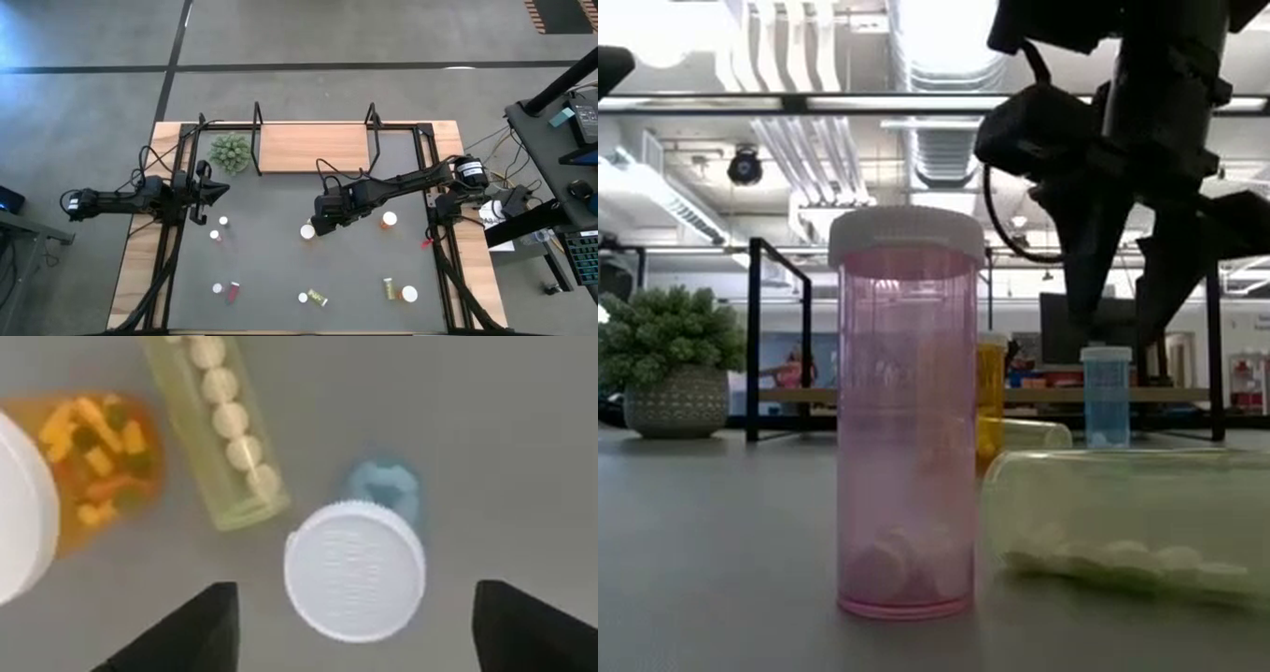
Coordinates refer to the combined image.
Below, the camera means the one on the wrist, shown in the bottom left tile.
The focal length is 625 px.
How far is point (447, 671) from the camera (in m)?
0.182
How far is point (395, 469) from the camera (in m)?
0.170
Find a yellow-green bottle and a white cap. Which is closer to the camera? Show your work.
Yellow-green bottle: at (204, 401), depth: about 16.2 cm
White cap: at (355, 567), depth: about 11.4 cm
Depths: 11.4 < 16.2
Closer: white cap
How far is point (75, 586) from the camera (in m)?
0.200
